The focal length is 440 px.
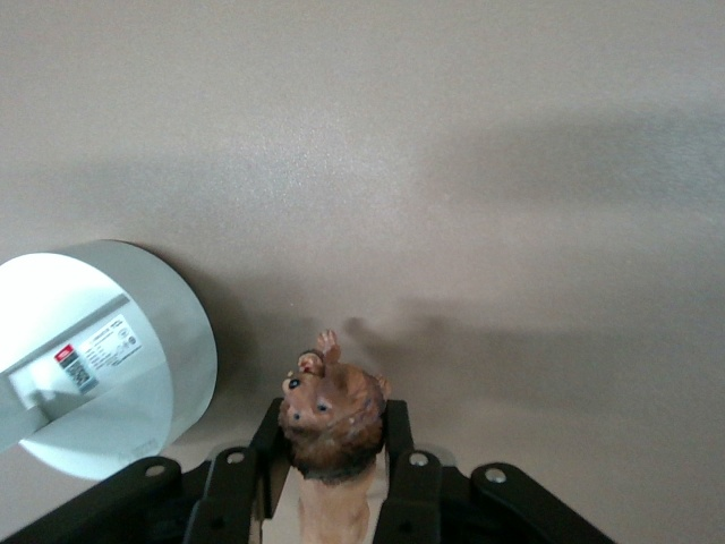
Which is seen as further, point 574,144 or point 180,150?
point 180,150

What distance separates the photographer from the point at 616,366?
0.603 feet

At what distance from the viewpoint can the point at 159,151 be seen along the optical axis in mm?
209

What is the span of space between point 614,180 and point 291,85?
0.137 metres

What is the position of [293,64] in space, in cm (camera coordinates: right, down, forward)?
(-3.1, -9.1, 18.6)

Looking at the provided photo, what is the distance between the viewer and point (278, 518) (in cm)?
24.5

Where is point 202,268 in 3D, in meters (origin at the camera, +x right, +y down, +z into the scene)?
(-0.082, -0.004, 0.218)

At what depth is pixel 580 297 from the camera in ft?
0.593

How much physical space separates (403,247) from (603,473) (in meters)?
0.135

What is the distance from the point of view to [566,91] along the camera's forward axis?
165mm

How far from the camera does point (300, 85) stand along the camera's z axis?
7.37 inches

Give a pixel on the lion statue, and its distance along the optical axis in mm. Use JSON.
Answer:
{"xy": [331, 415], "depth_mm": 124}

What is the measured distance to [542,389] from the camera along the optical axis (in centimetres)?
19.3

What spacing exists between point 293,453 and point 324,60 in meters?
0.152

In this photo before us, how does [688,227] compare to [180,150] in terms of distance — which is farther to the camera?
[180,150]

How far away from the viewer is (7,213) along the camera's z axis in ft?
0.783

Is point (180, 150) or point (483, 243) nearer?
point (483, 243)

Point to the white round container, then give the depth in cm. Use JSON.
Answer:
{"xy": [107, 374], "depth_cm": 19.9}

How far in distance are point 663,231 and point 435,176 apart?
0.297ft
